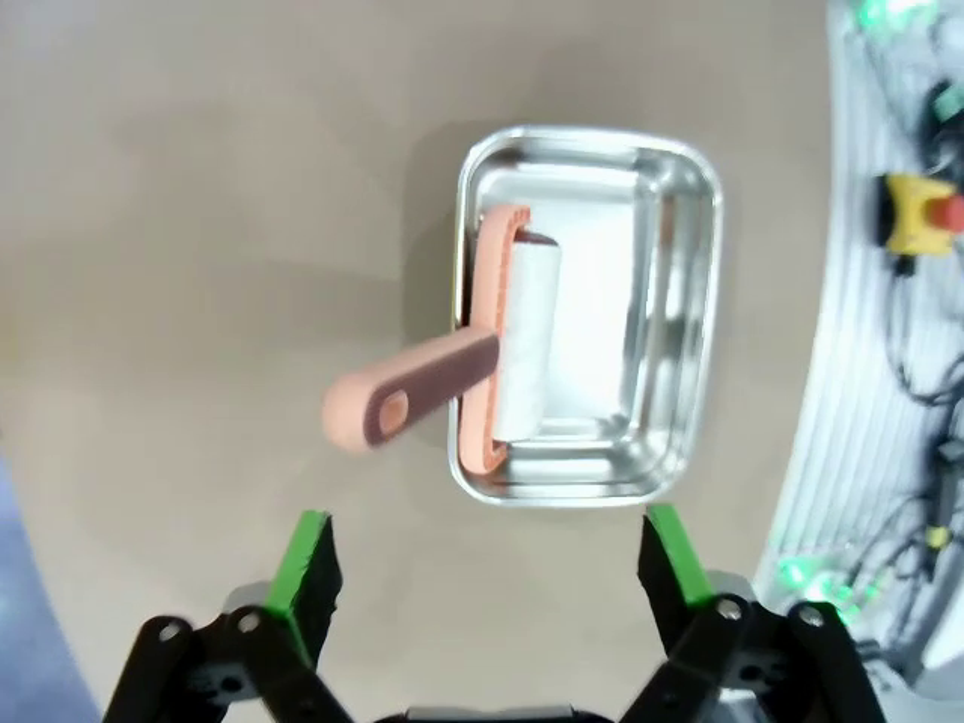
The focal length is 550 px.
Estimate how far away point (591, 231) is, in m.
0.297
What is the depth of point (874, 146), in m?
0.434
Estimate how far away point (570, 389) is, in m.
0.322
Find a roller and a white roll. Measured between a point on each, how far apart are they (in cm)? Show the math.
Roller: pixel (493, 362), depth ≈ 24.5 cm
White roll: pixel (536, 255), depth ≈ 25.2 cm
Offset across the image ≈ 5.4 cm
Depth offset = 25.2 - 24.5 = 0.7 cm
Total distance = √(offset across the image² + depth offset²) = √(5.4² + 0.7²) = 5.4 cm
